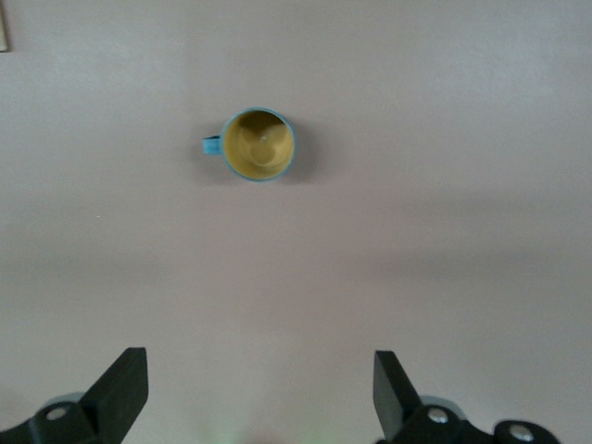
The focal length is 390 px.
### What's the camera depth reading for point (533, 260)? In centimeters, please. Number only.
56.4

### If I'm looking through this camera, how far away is point (102, 285)? In centimeters, please. Number only.
57.4

### Point (507, 22) — depth? In centimeters, please. Number only.
47.6

### Please tell me the depth of point (58, 152) as seen from the camera. In centimeters, please. Number only.
51.9

### If you measured from the camera, would point (519, 318) or point (211, 19) be closer?
point (211, 19)

### What distance is point (310, 163) from the camera at? In centimeters, please. Number only.
52.5

### Between point (519, 318) and point (533, 260), how far is it? In centimeters, please. Number only.
9.4

### how far apart point (102, 285) and point (507, 22)
In centimeters, please. Number only.
66.0

